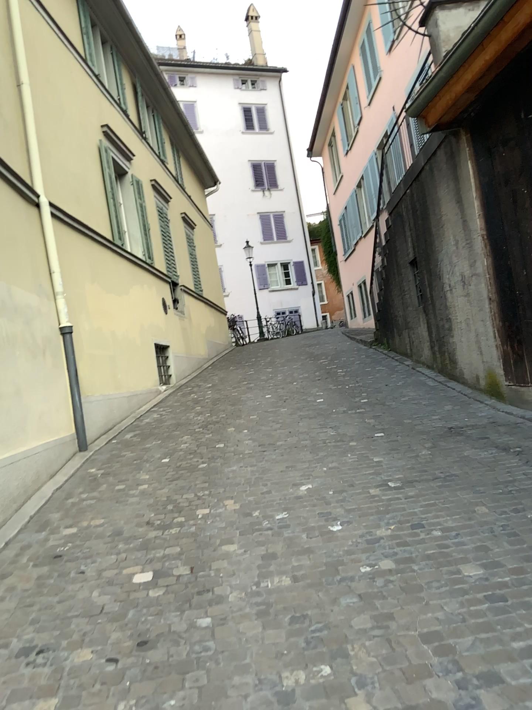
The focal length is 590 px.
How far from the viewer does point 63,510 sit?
14.8 ft

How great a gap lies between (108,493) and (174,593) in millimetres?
1975

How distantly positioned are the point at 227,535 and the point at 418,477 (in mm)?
1557

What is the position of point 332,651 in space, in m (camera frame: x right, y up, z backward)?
(0.26, -1.19, -2.35)

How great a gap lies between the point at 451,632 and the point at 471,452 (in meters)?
2.69

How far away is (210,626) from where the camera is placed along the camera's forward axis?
8.69 feet

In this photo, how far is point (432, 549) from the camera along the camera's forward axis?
10.3 ft

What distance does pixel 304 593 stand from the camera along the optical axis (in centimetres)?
285

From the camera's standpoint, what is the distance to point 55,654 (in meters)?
2.58

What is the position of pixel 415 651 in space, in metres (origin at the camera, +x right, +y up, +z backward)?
(0.57, -1.15, -2.28)

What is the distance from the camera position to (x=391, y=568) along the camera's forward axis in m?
2.99

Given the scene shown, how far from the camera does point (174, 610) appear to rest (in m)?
2.84

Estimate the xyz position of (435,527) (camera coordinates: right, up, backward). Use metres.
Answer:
(0.98, -1.01, -3.44)

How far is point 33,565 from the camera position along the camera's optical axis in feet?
11.7

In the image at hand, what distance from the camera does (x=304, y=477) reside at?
4719 mm
